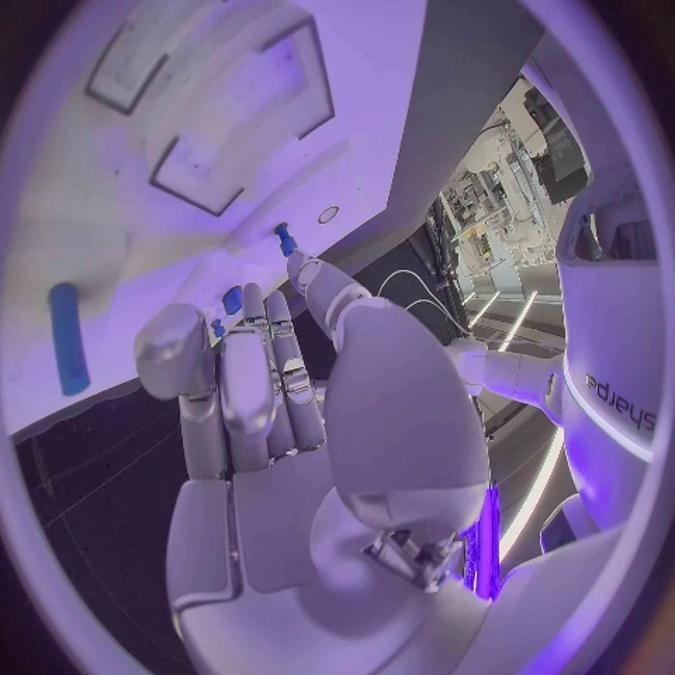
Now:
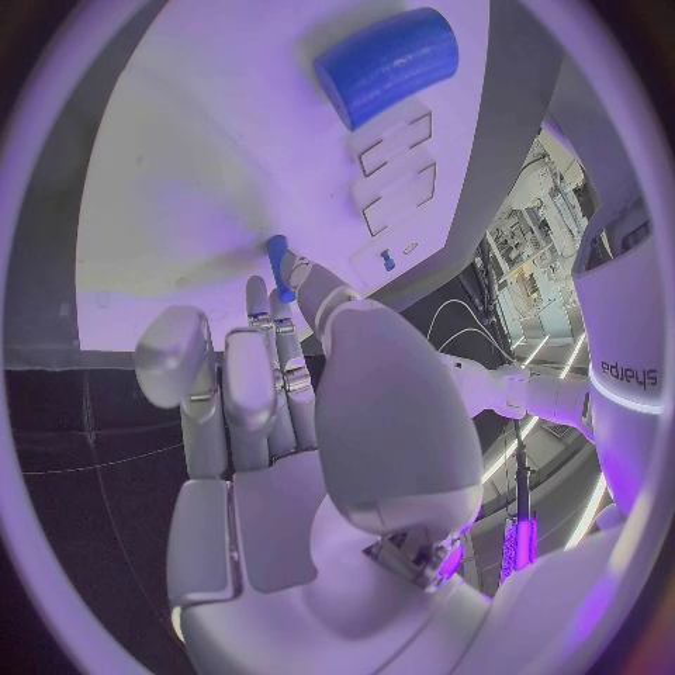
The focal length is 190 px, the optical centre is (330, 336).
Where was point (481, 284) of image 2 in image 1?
[433, 245]
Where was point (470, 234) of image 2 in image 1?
[421, 192]
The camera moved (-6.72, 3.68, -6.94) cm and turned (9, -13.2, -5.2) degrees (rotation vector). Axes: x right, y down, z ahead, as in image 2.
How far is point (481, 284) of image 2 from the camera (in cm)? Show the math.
Same point in image 1: (433, 245)
Lens distortion: too large to triangulate
Depth by eye ≈ 64.3 cm
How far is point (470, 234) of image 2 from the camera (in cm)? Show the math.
Same point in image 1: (421, 192)
Lens distortion: too large to triangulate
Depth by eye ≈ 32.7 cm
